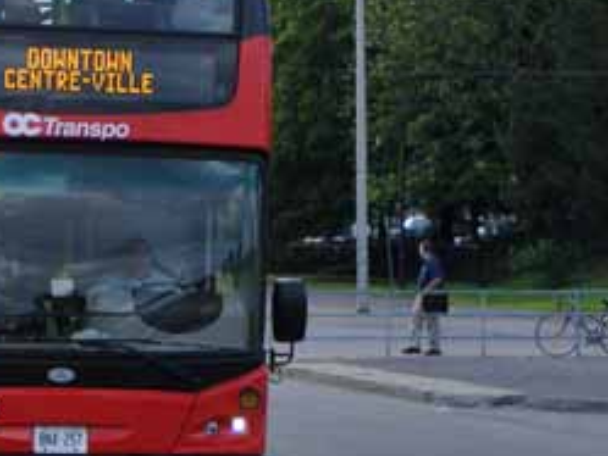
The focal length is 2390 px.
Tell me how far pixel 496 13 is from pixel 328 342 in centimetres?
3700

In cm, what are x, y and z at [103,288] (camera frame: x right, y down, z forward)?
(-106, 32, 1271)

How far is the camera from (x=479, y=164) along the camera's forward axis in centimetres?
7674

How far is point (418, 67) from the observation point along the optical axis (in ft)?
250

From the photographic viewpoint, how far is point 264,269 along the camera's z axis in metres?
13.0

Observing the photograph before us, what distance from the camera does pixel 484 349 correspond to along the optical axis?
37815 mm

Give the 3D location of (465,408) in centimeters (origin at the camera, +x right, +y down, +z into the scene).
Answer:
(180, 201, 2672)

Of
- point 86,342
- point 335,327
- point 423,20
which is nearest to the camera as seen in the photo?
point 86,342

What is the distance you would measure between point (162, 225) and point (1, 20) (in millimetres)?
1409

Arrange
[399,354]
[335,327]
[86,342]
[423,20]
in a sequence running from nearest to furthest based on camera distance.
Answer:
[86,342] → [399,354] → [335,327] → [423,20]

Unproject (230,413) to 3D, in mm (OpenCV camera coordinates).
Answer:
(-394, 998, 12892)

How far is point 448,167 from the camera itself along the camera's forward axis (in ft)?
255

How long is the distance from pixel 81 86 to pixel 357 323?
3655 cm

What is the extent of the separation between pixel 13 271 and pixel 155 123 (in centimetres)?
111

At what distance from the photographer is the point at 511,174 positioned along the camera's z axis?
75567 millimetres

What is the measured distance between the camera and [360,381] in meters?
30.0

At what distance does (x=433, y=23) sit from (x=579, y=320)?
128ft

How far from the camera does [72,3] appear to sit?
13.0m

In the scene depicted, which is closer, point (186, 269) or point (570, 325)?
point (186, 269)

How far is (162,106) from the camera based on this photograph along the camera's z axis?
12954 mm

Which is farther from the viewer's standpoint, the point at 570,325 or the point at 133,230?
the point at 570,325

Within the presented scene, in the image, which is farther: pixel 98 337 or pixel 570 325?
pixel 570 325

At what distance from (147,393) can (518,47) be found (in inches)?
2532
